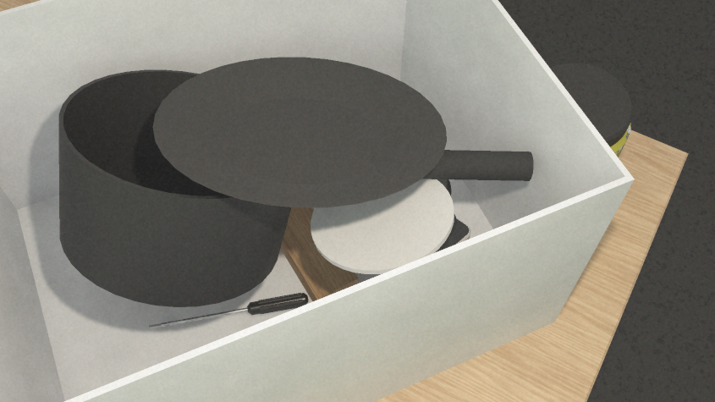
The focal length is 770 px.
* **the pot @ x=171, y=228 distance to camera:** 49.0 centimeters
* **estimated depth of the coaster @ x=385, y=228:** 54.6 centimeters
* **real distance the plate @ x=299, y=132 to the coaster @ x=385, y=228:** 9.3 centimeters
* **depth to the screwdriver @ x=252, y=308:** 65.0 centimeters
